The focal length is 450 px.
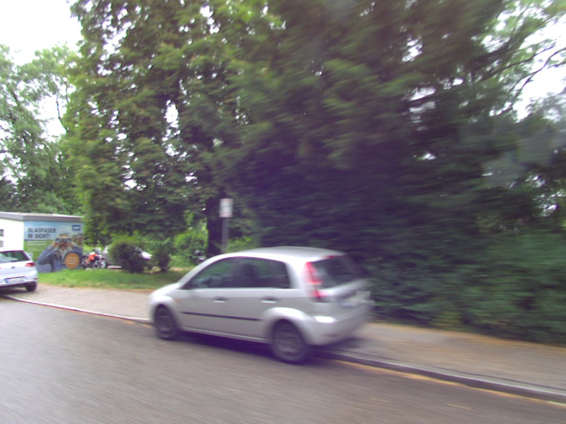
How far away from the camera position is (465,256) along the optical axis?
297 inches

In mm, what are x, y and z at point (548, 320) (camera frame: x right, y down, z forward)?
(3772, 1510, 6708)

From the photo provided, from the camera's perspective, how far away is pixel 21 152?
40542 millimetres

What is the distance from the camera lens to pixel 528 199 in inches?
284

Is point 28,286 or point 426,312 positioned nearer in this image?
point 426,312

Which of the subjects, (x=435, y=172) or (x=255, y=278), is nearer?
(x=255, y=278)

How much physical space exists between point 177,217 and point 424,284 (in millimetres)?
10529

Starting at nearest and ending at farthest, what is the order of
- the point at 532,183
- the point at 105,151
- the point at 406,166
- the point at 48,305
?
the point at 532,183
the point at 406,166
the point at 48,305
the point at 105,151

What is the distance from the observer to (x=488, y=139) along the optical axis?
7.38 m

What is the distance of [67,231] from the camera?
2163 centimetres

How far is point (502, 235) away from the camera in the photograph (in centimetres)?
742

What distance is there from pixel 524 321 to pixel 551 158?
2.42 metres

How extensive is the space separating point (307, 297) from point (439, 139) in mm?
3664

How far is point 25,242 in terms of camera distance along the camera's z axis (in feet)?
65.7

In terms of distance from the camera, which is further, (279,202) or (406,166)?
(279,202)

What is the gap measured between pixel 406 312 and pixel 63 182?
1656 inches

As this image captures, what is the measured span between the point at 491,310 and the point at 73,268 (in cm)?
2021

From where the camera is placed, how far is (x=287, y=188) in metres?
9.36

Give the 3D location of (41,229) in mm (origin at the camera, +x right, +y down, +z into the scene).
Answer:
(-11391, 799, 20604)

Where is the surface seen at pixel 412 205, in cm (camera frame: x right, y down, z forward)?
(217, -10, 788)

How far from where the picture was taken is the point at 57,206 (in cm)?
3996

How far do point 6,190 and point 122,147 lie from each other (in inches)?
972

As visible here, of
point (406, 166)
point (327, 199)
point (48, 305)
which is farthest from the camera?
point (48, 305)
